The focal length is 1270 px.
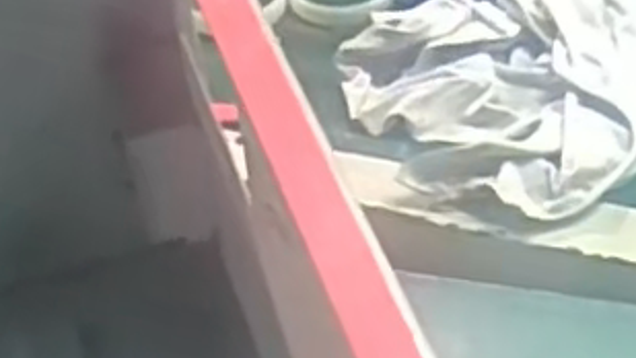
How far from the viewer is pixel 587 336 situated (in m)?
0.700

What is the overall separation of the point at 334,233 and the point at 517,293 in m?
0.394

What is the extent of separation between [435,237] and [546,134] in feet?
0.314

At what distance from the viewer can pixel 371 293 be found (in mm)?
331

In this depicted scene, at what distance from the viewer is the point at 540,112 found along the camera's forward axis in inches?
31.86

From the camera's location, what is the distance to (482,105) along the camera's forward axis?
0.832 metres

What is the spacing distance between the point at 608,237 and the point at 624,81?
0.143 metres

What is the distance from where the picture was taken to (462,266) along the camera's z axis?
2.513 feet

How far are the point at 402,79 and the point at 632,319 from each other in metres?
0.247

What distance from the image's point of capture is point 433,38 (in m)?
0.863

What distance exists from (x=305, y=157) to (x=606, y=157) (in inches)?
17.34

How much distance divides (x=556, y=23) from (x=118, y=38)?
35.9cm

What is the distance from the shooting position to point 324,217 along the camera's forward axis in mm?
352

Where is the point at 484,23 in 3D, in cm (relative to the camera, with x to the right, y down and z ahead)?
(11.5, -10.7, 87.5)

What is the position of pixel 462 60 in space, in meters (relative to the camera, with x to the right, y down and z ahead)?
(0.097, -0.080, 0.857)

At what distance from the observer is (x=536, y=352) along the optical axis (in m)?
0.692

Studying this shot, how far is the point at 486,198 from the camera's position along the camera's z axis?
76.2 centimetres

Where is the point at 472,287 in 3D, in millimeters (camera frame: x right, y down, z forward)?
(89, 62, 724)
